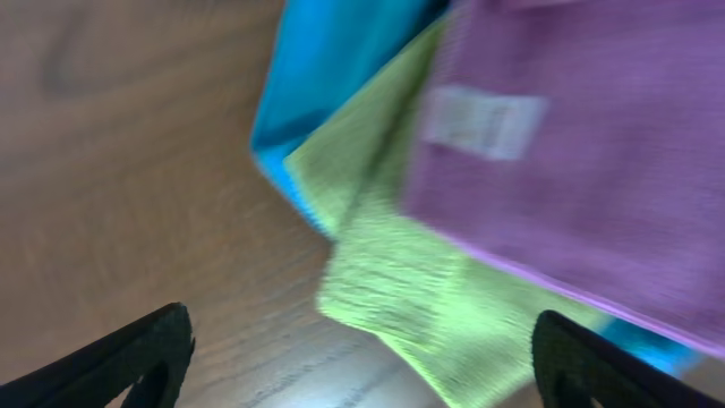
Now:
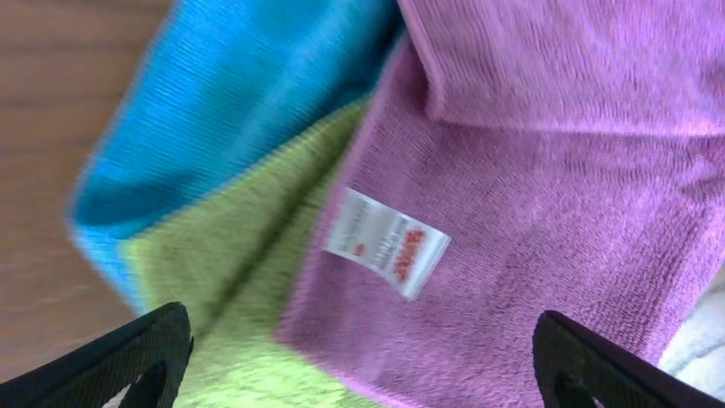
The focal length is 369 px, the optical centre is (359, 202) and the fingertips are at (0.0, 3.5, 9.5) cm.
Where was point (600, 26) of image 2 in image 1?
out of view
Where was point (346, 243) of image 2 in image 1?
[445, 133]
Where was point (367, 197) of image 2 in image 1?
[461, 91]
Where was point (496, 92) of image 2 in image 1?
out of view
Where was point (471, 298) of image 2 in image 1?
[579, 169]
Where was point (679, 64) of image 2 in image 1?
out of view
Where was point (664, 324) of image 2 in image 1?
out of view
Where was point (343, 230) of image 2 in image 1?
[440, 123]
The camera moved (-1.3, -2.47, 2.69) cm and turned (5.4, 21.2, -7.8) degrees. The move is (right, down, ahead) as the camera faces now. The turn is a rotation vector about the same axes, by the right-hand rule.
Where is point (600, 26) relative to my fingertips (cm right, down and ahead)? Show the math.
In image 1: out of view, so can't triangulate
Estimated depth ≈ 14.2 cm
Right of the camera ≈ 9.4 cm
Down from the camera ≈ -6.9 cm
From the fingertips = (right, down, depth) - fingertips = (9.4, -6.9, 14.2) - (0.0, 3.5, 9.5) = (9.4, -10.4, 4.7) cm
Is that point where the fingertips would close? no
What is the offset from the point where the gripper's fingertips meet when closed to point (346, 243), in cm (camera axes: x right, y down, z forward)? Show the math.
In image 1: (445, 133)
Lens distortion: small
Corrected for the turn = (445, 133) rotated by (-5.4, -21.2, 7.8) degrees = (313, 172)
Parallax in y = 172 - 243 = -71 px
Pixels from centre = 172 - 202 = -30 px
Depth = (focal length · move down - pixels from centre · move ahead) / parallax = (369 · (-2.47) - (-30) · 2.69) / (-71) = (-911.43 - (-80.7)) / (-71) = -830.73 / (-71) = 11.7 cm
Right of the camera = (x - centre x) · depth / focal length = (346 - 359) · 11.7 / 369 = -0.4 cm
Down from the camera = (y - centre y) · depth / focal length = (243 - 202) · 11.7 / 369 = 1.3 cm
From the fingertips = (right, down, depth) - fingertips = (-0.4, 1.3, 11.7) - (0.0, 3.5, 9.5) = (-0.4, -2.2, 2.2) cm
Is that point where the fingertips would close? no
